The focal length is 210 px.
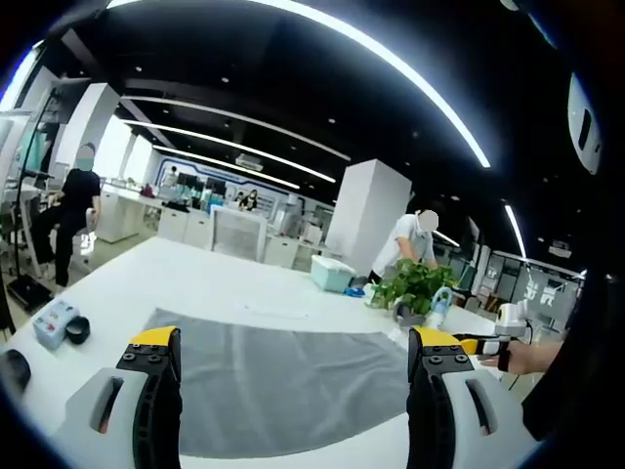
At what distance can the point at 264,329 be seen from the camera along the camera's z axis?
0.479 m

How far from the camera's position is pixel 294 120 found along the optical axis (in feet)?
10.717

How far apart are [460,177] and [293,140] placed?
11.328 feet

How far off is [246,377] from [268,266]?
0.875 meters

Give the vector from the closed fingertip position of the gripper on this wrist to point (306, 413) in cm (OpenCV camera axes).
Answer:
(0.9, 22.6, 11.2)

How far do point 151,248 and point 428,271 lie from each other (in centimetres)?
123.8

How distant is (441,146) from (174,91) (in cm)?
466.6

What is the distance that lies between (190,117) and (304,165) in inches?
124.91

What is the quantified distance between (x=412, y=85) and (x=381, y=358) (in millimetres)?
2532

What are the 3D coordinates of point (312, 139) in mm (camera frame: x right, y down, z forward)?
(201, -1938, 3781)

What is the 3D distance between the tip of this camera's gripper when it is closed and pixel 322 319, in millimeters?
574

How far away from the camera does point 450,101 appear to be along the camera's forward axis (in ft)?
4.349

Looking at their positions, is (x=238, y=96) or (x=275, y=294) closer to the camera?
(x=275, y=294)

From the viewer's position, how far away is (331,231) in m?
4.283

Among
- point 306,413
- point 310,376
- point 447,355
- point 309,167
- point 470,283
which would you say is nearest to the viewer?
point 447,355

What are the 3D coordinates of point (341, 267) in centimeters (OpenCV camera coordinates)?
(19.9, 15.1, 102.6)

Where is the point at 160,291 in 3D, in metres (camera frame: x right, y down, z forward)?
(-0.388, 0.150, 0.460)

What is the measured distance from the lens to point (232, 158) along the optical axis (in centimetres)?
552.9

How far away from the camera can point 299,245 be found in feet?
10.136

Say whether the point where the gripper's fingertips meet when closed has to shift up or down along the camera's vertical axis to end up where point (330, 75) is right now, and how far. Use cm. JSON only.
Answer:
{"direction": "up", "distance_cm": 201.6}

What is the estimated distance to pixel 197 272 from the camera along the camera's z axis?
2.335 feet

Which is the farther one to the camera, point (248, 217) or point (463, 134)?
point (463, 134)

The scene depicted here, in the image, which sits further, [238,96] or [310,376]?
[238,96]

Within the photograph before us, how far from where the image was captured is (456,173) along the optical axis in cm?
278.7

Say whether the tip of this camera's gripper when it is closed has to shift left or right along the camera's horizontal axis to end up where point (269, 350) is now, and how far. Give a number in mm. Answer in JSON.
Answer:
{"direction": "left", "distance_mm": 68}

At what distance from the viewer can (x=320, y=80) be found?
6.809 feet

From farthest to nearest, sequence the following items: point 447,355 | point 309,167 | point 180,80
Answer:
point 309,167 → point 180,80 → point 447,355
